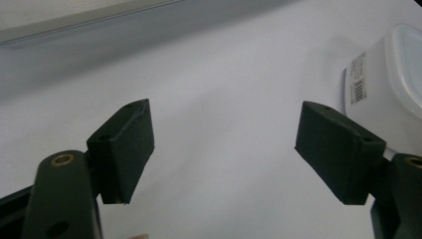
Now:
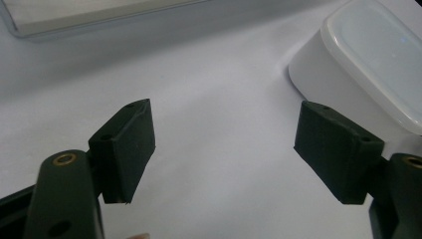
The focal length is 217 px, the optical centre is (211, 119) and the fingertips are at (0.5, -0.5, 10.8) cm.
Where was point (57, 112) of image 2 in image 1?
[48, 114]
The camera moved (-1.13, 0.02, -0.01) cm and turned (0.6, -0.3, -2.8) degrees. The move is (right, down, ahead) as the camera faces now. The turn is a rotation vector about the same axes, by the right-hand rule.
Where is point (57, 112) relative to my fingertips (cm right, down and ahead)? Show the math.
Same point in image 1: (48, 114)
Lens distortion: small
Without the rotation = (48, 114) rotated by (-0.6, 0.3, 2.8) degrees = (50, 108)
Disparity in x = 50 - 57 = -7 px, too small to triangulate
Depth: about 14.4 cm
Right of the camera = (x - centre x) * depth / focal length = (57 - 211) * 14.4 / 217 = -10.2 cm
Down from the camera = (y - centre y) * depth / focal length = (112 - 119) * 14.4 / 217 = -0.5 cm
From the fingertips = (right, down, depth) - fingertips = (-10.2, -0.5, 14.4) - (0.5, -0.5, 10.8) = (-10.7, 0.0, 3.6) cm
Between the fingers? no
